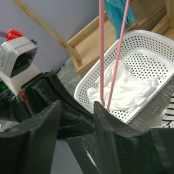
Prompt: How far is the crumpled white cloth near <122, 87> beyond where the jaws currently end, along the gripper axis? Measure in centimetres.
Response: 22.7 centimetres

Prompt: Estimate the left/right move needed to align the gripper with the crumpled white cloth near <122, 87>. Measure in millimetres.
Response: Right 143 millimetres

